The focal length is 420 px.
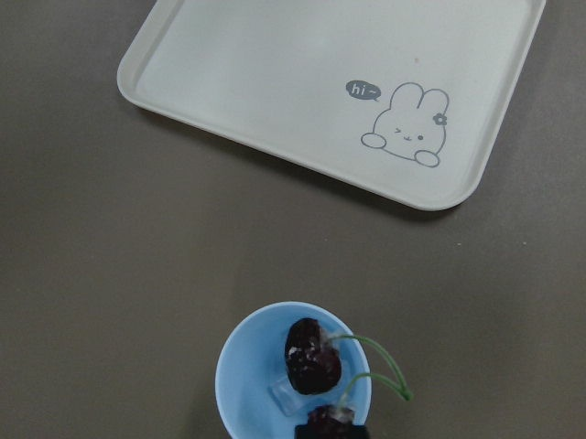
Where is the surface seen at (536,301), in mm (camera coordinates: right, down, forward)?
(157, 54, 274)

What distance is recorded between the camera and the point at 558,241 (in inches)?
11.09

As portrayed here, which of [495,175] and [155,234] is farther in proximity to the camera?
[155,234]

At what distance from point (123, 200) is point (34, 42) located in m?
0.200

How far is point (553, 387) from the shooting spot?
0.260 metres

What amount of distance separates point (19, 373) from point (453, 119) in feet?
1.233

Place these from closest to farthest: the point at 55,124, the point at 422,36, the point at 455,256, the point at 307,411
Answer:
the point at 307,411
the point at 455,256
the point at 422,36
the point at 55,124

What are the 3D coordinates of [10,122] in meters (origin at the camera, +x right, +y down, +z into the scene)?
(-0.257, -0.087, 0.382)

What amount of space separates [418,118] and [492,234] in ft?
0.329

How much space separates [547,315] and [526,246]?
0.046 metres

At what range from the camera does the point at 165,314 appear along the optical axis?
0.311 meters

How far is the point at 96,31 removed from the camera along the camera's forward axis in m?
0.395

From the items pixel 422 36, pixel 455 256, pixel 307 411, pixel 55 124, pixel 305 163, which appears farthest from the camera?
pixel 55 124

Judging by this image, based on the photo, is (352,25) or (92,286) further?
(352,25)

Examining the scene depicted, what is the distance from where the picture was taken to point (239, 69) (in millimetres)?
357

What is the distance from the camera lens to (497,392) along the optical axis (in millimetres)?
264

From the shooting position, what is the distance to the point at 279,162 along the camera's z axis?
1.081 ft

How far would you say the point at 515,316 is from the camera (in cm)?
27.4

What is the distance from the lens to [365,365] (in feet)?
0.664

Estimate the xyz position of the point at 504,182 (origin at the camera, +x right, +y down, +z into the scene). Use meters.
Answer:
(0.148, -0.025, 0.298)

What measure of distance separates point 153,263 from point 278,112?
0.154 meters

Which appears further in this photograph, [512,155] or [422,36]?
[422,36]

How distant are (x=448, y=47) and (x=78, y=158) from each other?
1.039 feet
